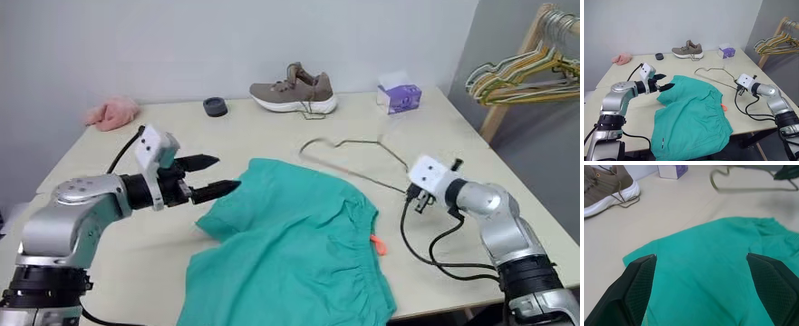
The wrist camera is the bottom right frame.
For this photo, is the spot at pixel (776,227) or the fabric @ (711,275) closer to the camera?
The fabric @ (711,275).
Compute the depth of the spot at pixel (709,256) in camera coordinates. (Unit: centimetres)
26.6 centimetres.
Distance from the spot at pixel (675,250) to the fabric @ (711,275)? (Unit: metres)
0.095 metres.
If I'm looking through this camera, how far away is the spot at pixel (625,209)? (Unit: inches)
17.1 inches.
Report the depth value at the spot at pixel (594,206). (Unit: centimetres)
39.9 centimetres.
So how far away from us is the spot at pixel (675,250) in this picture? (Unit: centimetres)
28.2 centimetres.
